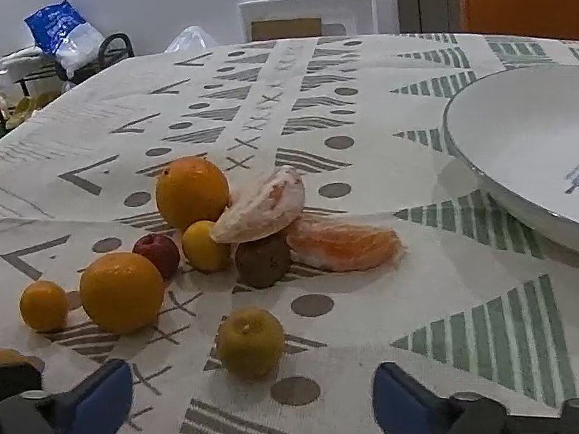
[request] Pushing the small yellow fruit at 205,255 away from the peeled orange segment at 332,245: left or right, camera view?
[reply] Left
[request] A crop window is centered on the small yellow fruit at 205,255. To re-center it on the peeled orange segment, which way should it slide, right or left?
[reply] Right
